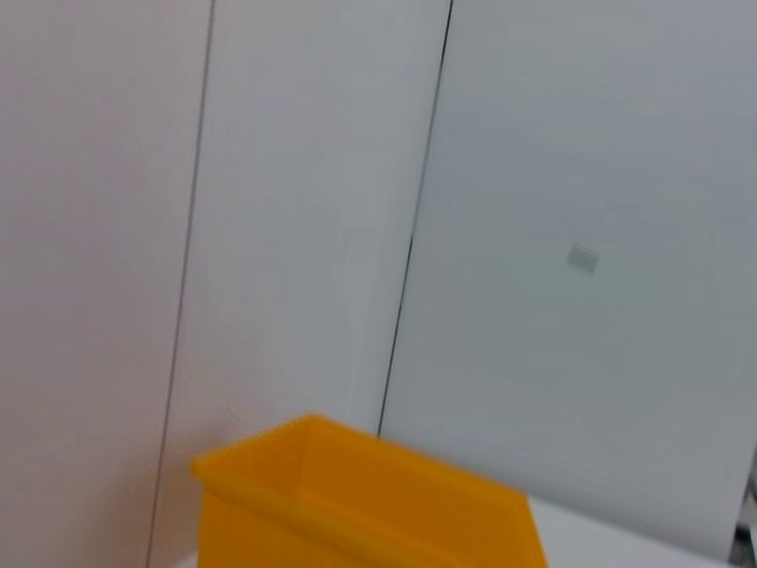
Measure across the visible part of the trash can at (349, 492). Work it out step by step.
True size ≈ 21.4 cm
Edges: (202, 492), (521, 492)
Size in pixels = 521 - 202 = 319 px
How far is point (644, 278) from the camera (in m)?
0.756
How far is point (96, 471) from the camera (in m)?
0.472
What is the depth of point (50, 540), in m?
0.449
